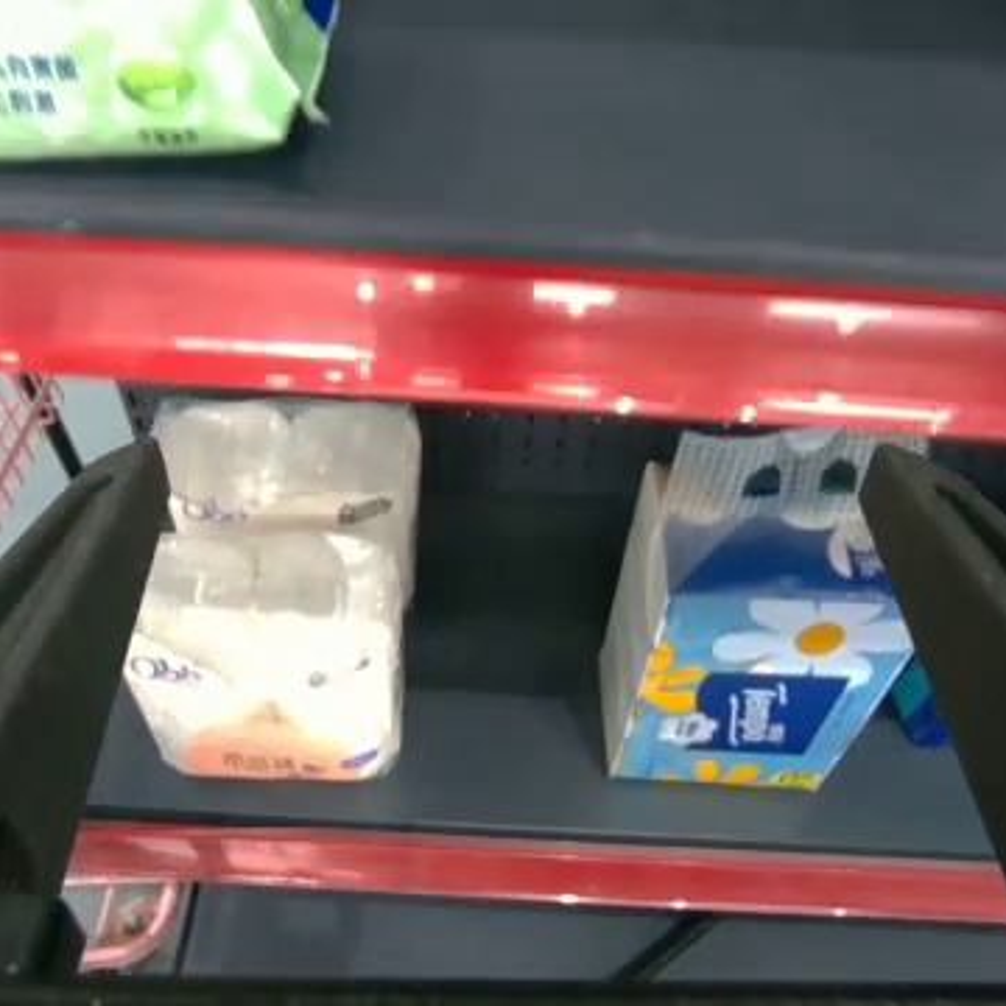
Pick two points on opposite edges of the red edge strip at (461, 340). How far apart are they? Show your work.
True span ≈ 3.7 cm
Opposite edges: (458, 399), (467, 263)
Span in the image = sqrt((467 - 458)^2 + (399 - 263)^2) = 136 px
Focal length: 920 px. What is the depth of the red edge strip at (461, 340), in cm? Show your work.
Distance from the camera = focal length * true span / span in the image = 920 * 3.7 / 136 = 25.0 cm
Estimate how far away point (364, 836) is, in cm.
56.8
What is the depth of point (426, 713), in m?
0.619
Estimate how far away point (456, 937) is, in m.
0.884
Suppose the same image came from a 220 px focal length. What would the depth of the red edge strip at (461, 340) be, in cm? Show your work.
Distance from the camera = focal length * true span / span in the image = 220 * 3.7 / 136 = 6.0 cm
